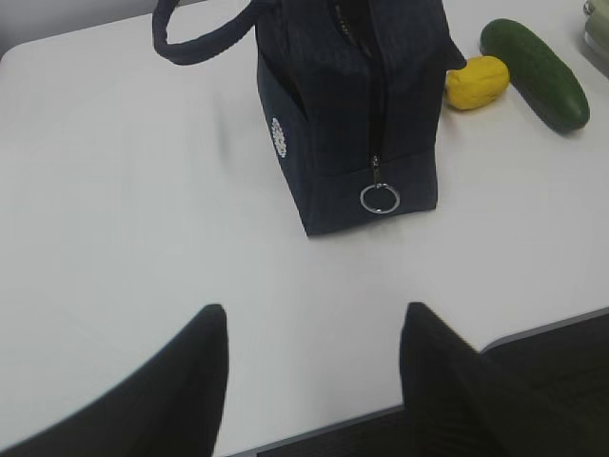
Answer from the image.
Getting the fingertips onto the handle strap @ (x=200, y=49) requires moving 3.0 inches to the left, 2.4 inches up and 9.6 inches forward.
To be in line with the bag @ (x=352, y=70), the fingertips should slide 1.1 inches to the right.
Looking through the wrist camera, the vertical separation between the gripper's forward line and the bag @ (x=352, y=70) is 2.0 inches up.
